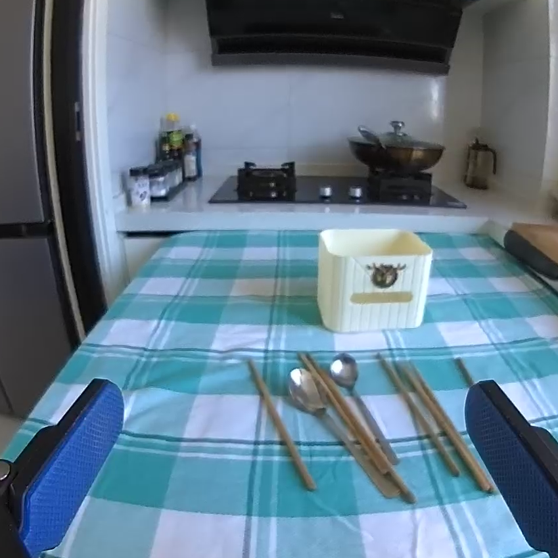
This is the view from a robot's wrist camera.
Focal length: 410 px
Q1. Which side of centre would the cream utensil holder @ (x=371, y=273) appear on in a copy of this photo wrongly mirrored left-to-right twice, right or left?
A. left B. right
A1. B

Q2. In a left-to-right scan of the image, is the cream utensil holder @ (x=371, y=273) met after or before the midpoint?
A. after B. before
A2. A

